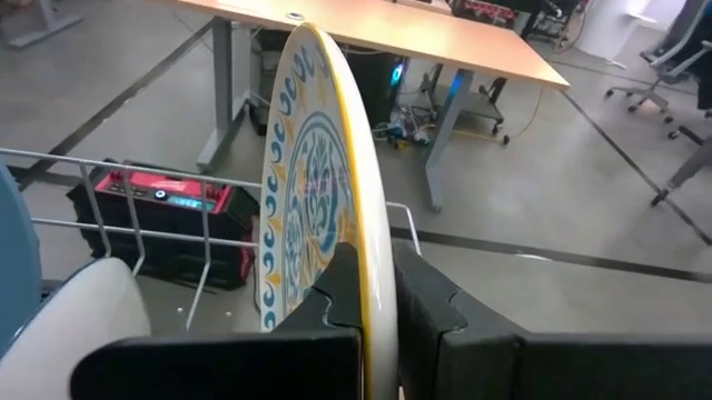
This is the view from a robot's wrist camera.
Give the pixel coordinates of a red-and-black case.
161,206

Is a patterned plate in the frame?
yes

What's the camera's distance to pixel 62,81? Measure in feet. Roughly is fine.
7

